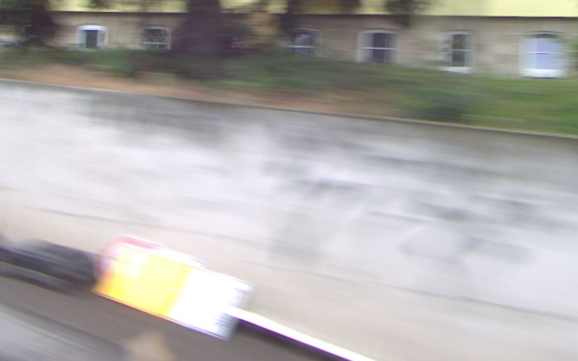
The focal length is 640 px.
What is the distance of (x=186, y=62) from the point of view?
9050 mm

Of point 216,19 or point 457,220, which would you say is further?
point 216,19

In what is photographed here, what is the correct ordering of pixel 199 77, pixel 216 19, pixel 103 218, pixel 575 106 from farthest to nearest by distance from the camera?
pixel 216 19 → pixel 199 77 → pixel 575 106 → pixel 103 218

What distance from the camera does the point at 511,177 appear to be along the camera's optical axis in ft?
12.0

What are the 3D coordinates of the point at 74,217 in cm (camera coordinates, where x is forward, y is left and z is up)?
(538, 180, -30)

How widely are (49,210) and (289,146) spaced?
2416 mm

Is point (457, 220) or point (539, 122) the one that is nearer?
point (457, 220)

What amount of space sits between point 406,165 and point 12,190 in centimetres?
371

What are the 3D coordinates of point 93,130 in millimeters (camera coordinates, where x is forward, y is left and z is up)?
(5295, 1629, 403)

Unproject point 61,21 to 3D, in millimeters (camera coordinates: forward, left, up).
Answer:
(6433, 2325, 1558)

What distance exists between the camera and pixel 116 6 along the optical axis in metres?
6.38

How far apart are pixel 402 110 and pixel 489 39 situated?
10433 mm

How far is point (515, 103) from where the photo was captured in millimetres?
6245

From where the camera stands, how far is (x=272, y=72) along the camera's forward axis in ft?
25.5

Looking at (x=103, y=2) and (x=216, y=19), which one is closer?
(x=103, y=2)

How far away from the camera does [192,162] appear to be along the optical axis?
15.7ft

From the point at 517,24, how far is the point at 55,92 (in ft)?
41.4

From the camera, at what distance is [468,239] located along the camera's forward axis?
3.76 m

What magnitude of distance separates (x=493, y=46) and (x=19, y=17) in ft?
39.5

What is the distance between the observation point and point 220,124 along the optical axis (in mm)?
4660

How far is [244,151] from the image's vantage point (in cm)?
455

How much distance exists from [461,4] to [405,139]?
2.27m

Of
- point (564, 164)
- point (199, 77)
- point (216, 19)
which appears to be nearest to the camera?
point (564, 164)
